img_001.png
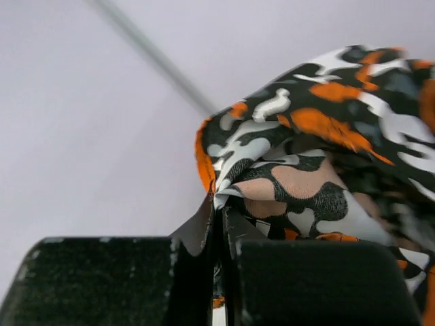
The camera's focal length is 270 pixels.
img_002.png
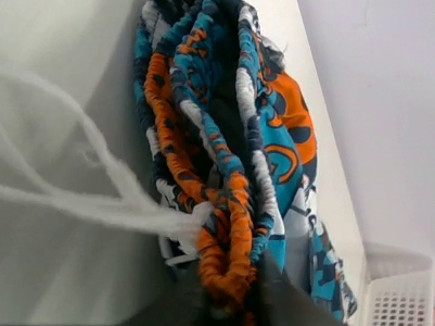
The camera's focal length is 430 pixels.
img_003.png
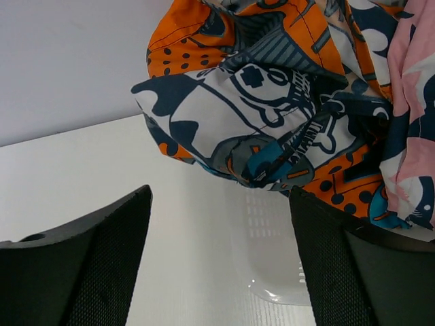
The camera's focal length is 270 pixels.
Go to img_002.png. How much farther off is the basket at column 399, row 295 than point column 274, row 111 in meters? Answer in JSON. {"value_m": 0.492}
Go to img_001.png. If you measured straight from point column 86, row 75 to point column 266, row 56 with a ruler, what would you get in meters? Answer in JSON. {"value_m": 0.482}
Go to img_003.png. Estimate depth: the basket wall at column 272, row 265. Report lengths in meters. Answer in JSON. {"value_m": 0.340}
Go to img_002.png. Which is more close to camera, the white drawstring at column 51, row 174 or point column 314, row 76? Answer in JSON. {"value": "white drawstring at column 51, row 174"}
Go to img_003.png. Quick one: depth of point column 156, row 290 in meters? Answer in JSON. {"value_m": 0.376}
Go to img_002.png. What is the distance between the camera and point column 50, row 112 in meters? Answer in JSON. {"value_m": 0.139}
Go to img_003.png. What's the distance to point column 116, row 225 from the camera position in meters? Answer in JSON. {"value_m": 0.097}
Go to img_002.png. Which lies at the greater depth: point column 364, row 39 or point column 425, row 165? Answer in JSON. {"value": "point column 425, row 165"}
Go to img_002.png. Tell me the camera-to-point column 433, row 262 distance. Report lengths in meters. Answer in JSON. {"value_m": 0.642}
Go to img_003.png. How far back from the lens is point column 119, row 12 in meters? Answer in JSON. {"value_m": 0.228}
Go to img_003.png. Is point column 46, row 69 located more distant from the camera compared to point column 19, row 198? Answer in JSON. {"value": false}
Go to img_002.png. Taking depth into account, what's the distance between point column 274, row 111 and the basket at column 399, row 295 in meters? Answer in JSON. {"value_m": 0.604}
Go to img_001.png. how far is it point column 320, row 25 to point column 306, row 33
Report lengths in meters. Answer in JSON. {"value_m": 0.032}
